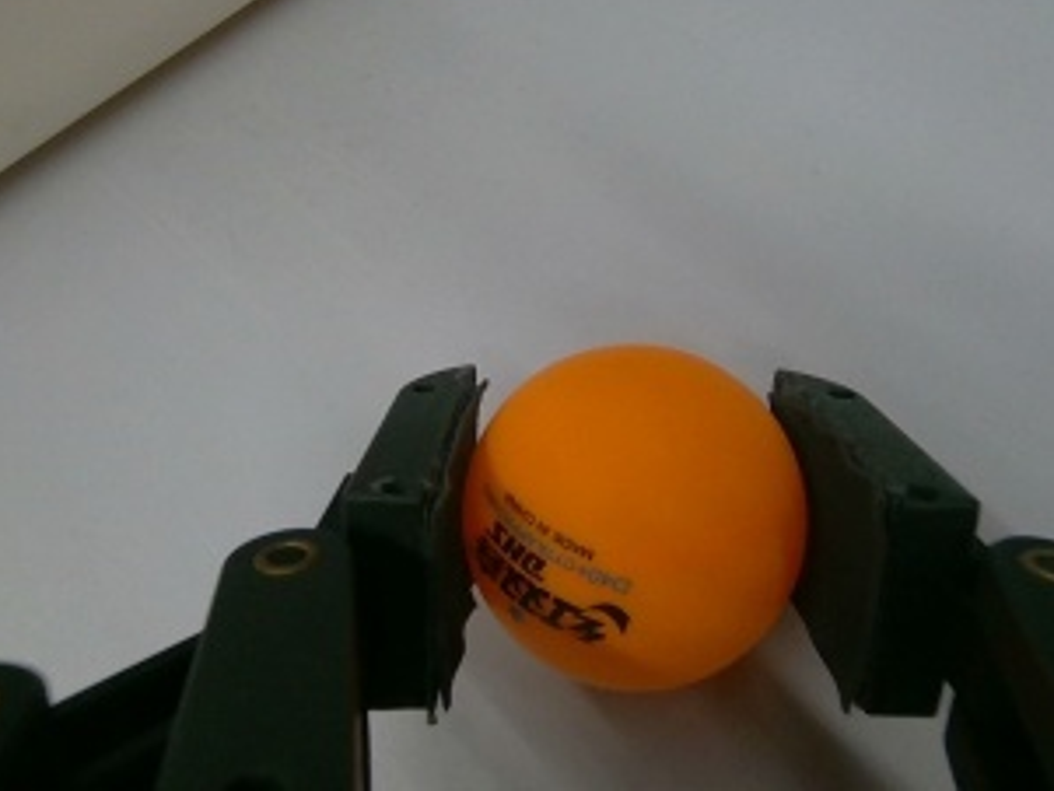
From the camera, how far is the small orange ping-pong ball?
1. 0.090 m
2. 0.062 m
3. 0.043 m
2
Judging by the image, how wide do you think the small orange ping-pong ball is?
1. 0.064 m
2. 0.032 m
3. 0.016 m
2
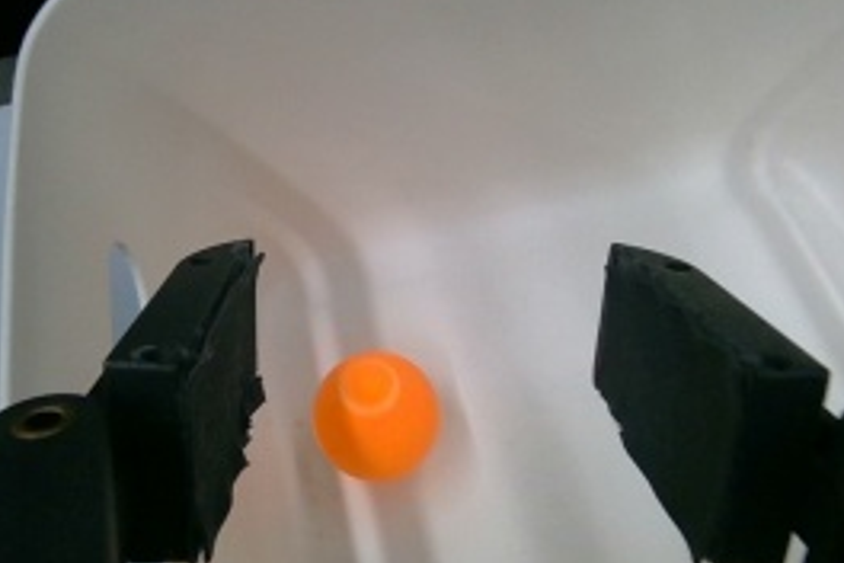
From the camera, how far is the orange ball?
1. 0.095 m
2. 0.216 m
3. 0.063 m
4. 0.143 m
2
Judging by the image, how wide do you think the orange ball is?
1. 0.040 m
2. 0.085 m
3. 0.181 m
1
